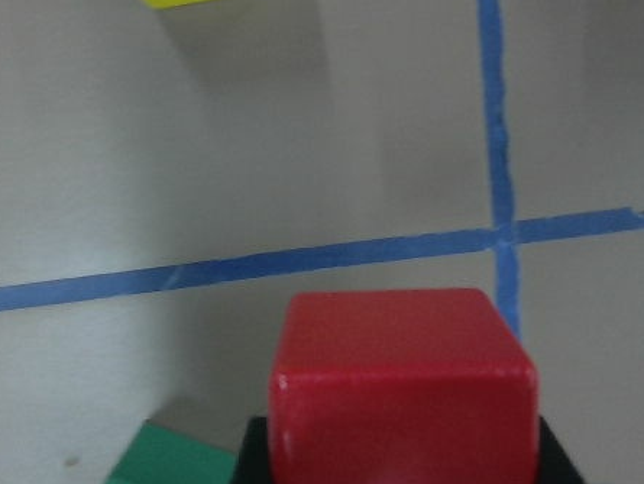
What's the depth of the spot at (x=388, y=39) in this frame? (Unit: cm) Estimated at 26.6 cm.
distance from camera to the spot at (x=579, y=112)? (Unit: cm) Approximately 27.1 cm.
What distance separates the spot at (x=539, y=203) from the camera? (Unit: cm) I'd say 27.6 cm.
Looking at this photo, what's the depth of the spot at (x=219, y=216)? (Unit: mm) Maybe 276 mm.
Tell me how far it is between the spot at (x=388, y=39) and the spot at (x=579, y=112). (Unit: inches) Roughly 3.3 in in a straight line.
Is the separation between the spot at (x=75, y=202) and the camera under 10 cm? No.
